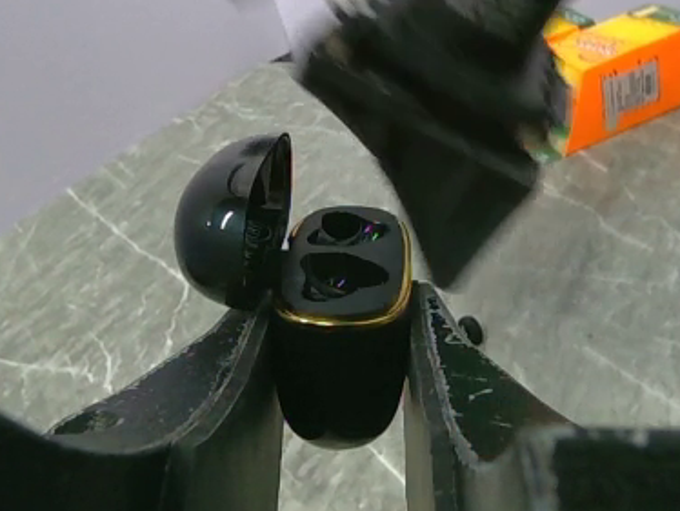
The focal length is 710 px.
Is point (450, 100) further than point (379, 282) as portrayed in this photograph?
Yes

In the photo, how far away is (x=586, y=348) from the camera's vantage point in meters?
0.39

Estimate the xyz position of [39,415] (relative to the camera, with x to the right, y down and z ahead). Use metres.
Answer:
(-0.201, 0.106, 0.493)

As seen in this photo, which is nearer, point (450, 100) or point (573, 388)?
point (450, 100)

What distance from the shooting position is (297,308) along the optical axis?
11.5cm

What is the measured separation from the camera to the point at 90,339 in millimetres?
550

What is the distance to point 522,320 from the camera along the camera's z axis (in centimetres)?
42.6

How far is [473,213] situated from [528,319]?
164 mm

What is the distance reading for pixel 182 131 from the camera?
84.7 centimetres

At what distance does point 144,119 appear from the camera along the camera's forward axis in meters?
0.87

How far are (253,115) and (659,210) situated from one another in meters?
0.49

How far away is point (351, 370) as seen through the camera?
0.12 m

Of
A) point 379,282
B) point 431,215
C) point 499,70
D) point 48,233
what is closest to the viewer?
point 379,282

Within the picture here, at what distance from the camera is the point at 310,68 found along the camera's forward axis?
256 millimetres

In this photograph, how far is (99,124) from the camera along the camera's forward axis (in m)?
0.82

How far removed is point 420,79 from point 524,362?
0.676 feet

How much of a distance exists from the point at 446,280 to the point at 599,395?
12.0 centimetres

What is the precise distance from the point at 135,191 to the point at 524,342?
47.7 centimetres

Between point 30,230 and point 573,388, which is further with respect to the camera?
point 30,230

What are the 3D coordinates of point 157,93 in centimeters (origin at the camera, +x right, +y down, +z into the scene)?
(-22.2, -19.8, 87.2)

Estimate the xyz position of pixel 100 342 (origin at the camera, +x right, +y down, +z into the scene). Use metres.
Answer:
(-0.176, 0.064, 0.542)

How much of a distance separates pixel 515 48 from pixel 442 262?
0.322ft

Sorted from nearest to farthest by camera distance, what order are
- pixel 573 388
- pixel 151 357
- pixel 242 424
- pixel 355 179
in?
pixel 242 424 → pixel 573 388 → pixel 151 357 → pixel 355 179
